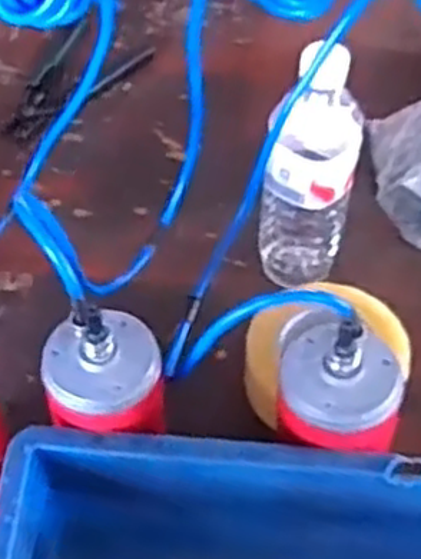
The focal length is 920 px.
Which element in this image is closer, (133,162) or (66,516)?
(66,516)

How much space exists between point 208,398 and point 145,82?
37.1 centimetres

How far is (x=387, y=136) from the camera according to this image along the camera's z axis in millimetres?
874

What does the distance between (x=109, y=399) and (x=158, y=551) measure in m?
0.114

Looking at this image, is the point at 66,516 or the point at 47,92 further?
the point at 47,92

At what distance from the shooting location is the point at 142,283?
846mm

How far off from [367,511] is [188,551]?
0.395ft

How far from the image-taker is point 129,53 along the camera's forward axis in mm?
1011

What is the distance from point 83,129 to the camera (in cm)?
93.7

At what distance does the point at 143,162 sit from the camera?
3.031ft

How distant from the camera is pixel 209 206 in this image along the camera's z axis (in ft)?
2.906

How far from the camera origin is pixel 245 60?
0.972 m

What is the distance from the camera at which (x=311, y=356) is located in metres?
0.576

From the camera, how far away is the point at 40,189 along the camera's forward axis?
0.890m

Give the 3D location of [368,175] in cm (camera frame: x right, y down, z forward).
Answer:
(14.7, -9.7, 87.9)

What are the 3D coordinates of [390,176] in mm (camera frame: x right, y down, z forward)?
(160, -92, 845)

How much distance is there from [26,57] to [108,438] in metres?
0.604

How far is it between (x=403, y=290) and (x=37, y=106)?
1.336 feet

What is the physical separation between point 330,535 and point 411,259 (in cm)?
33.7

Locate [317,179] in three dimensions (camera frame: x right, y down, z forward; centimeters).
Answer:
(8.1, -7.6, 71.5)
